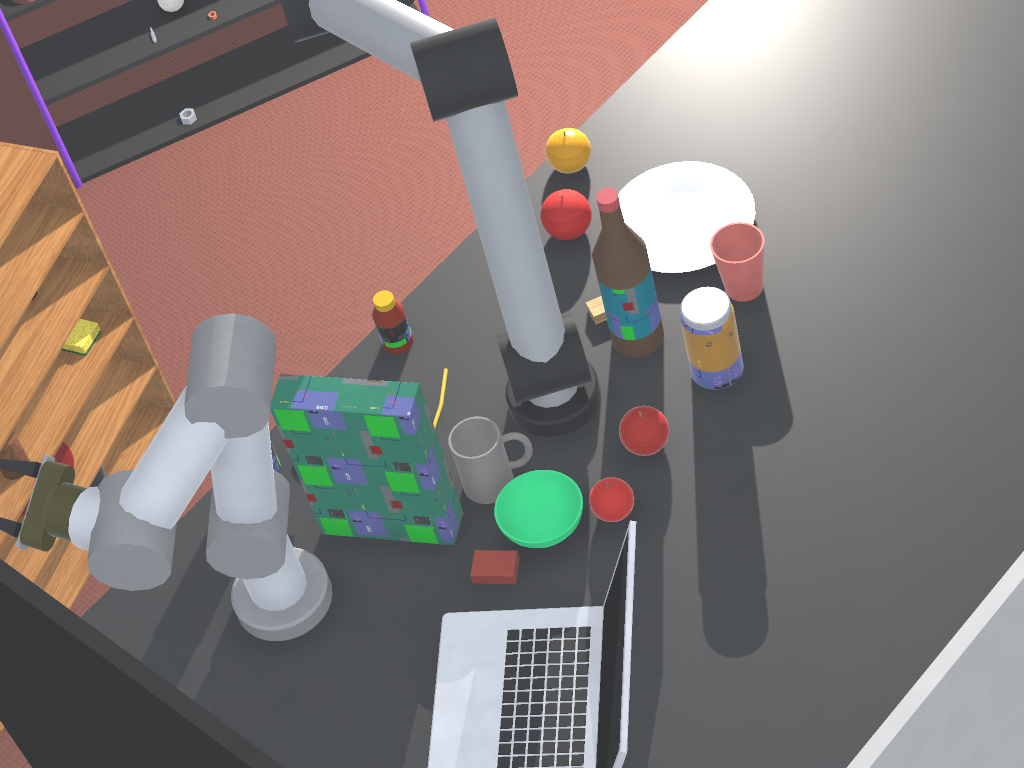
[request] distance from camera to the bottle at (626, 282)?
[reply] 3.31 m
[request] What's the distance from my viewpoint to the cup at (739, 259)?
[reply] 3.47 m
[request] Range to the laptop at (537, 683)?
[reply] 3.11 m
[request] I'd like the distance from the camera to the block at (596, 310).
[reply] 3.48 m
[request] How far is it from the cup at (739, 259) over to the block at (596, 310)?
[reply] 0.22 m
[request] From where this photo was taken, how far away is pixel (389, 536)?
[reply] 3.30 m
